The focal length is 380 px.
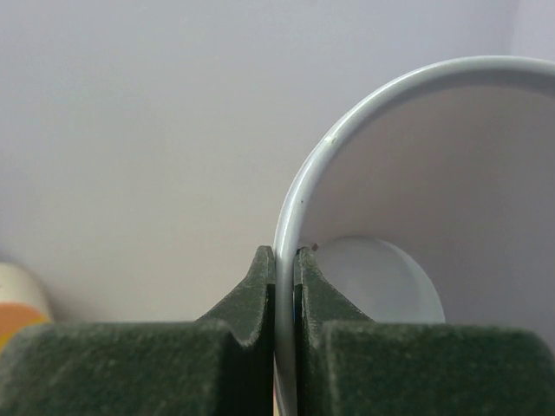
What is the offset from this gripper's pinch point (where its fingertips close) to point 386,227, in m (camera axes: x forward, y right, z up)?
(0.057, 0.057, 0.007)

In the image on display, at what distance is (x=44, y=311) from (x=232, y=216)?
445 millimetres

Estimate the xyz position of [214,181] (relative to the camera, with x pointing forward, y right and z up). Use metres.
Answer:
(0.726, -0.120, 0.051)

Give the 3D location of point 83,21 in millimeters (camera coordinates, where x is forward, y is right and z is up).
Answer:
(604, -309, 298)

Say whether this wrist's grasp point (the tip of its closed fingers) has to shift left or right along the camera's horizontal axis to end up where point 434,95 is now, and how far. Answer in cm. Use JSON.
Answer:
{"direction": "right", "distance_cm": 6.4}

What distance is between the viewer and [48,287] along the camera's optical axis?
0.901 metres

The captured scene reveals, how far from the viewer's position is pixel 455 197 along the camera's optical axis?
7.68 inches

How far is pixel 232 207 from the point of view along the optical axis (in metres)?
0.753

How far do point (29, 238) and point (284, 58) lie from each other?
2.205 ft

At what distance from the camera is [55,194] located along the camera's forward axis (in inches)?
30.23

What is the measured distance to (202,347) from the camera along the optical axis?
0.033 meters

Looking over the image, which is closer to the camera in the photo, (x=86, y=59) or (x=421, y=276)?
(x=421, y=276)

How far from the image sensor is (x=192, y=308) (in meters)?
0.905

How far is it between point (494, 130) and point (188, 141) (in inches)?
23.10

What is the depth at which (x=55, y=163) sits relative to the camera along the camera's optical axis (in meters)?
0.732

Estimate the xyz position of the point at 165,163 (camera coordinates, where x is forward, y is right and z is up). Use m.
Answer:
(0.715, -0.211, 0.084)

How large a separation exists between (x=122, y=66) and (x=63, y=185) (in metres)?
0.283

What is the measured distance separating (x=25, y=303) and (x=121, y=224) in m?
0.239

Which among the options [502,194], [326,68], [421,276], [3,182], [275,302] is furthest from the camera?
[3,182]

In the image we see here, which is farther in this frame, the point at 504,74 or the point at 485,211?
the point at 485,211

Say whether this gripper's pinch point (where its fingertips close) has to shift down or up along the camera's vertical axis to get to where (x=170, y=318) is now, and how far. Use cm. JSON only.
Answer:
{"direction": "down", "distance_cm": 25.5}

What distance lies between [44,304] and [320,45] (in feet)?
2.529

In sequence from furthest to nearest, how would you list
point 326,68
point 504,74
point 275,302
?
point 326,68 → point 504,74 → point 275,302

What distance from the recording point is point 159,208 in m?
0.766

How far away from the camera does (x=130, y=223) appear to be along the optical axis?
0.789 metres

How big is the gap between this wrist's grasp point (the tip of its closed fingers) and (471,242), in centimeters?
11.5

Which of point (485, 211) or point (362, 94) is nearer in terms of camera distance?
point (485, 211)
